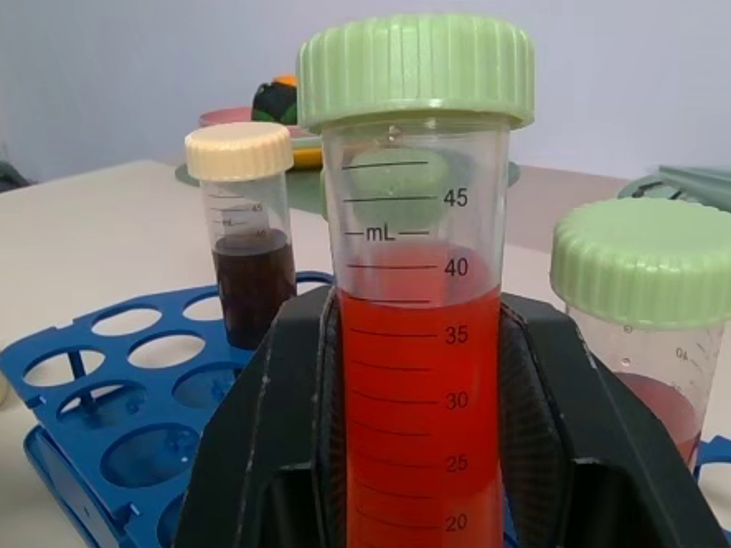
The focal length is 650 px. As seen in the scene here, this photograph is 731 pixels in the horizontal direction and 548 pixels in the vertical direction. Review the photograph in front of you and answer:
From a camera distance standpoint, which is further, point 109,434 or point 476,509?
point 109,434

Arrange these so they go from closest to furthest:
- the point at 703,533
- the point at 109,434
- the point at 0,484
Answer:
the point at 703,533 → the point at 109,434 → the point at 0,484

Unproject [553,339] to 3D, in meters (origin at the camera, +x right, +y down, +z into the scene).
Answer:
(0.026, 0.009, 0.090)

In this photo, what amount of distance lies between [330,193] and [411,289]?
0.018 m

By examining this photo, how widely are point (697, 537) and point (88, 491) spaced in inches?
5.93

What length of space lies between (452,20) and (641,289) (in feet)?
0.156

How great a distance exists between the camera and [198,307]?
289 millimetres

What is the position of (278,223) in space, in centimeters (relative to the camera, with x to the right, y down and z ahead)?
(-2.8, -1.6, 21.3)

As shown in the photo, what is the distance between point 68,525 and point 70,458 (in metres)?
0.052

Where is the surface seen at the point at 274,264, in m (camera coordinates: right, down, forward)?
(-0.030, -0.003, 0.217)

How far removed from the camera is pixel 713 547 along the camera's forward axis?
0.064 meters

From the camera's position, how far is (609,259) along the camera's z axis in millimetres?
97

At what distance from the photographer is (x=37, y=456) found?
242mm

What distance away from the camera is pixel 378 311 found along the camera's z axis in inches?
3.54

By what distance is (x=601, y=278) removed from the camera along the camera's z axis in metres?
0.098

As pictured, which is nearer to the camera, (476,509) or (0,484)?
(476,509)

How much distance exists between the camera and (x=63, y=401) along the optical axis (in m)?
0.201

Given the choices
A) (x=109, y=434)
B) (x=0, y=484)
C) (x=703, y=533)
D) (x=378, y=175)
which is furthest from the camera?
(x=0, y=484)

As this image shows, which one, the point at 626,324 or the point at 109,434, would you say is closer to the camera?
the point at 626,324

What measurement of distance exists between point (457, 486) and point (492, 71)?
0.058 metres

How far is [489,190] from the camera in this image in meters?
0.090

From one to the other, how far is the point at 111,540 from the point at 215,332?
0.281 feet

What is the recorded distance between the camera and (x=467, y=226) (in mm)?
89
